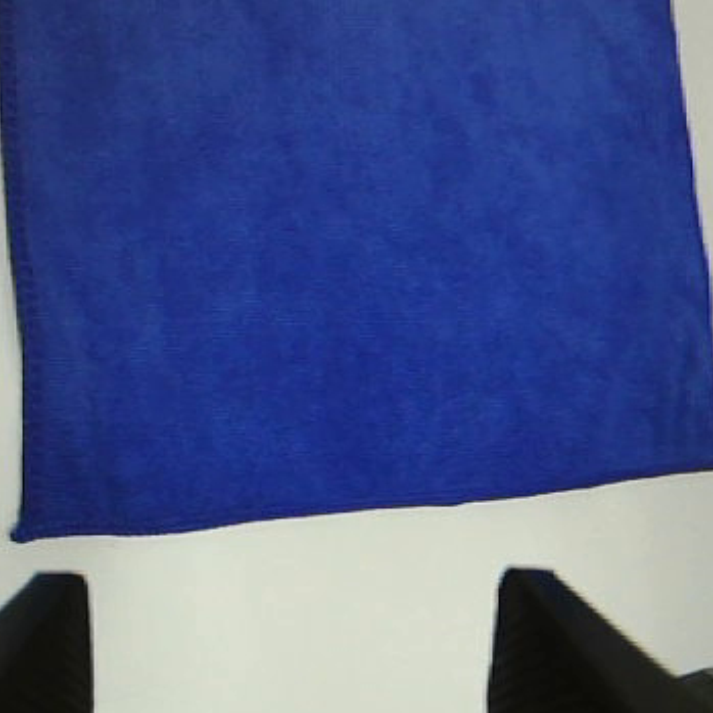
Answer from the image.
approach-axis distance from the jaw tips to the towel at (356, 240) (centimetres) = 25.1
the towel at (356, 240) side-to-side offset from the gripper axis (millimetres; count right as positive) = 27
